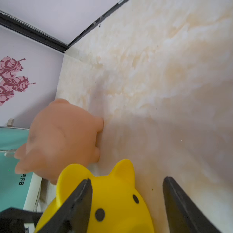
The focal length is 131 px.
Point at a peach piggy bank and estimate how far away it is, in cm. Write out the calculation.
Position in the image: (62, 139)
Endpoints: (29, 131), (93, 163)
Span in the image = √((93 − 29)² + (163 − 131)²) = 72 px
Real span ≈ 10.4 cm
Distance from the camera = focal length × real span / span in the image = 131 × 10.4 / 72 = 18.9 cm
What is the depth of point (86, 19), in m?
0.406
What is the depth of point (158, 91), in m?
0.163
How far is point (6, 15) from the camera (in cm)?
45.4
